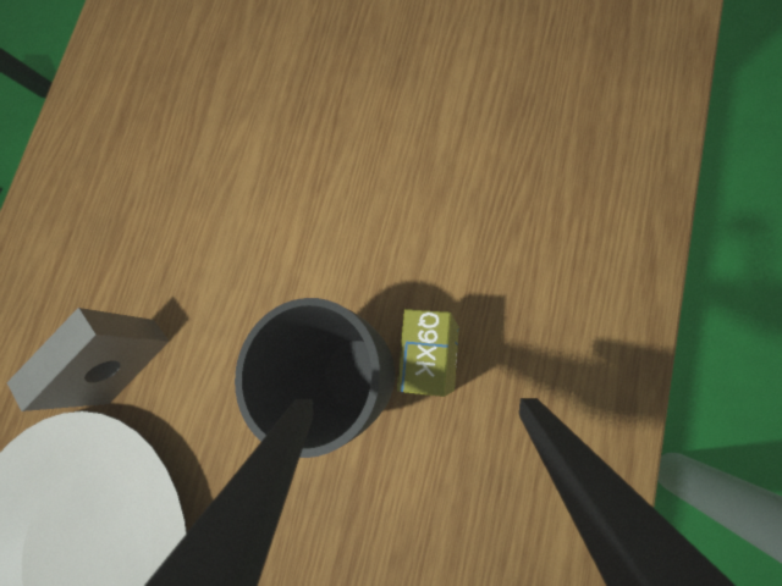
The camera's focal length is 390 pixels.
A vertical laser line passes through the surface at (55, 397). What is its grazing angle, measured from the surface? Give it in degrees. 0
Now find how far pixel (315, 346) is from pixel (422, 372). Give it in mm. 96
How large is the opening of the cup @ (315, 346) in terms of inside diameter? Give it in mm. 74
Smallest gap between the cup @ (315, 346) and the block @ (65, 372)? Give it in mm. 138
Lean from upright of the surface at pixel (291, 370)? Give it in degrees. 9
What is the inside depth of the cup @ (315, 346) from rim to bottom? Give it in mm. 87
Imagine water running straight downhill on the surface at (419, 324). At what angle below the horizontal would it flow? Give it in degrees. 0
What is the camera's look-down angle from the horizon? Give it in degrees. 72
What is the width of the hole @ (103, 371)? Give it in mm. 25
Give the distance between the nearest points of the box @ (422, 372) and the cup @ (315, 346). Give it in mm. 5
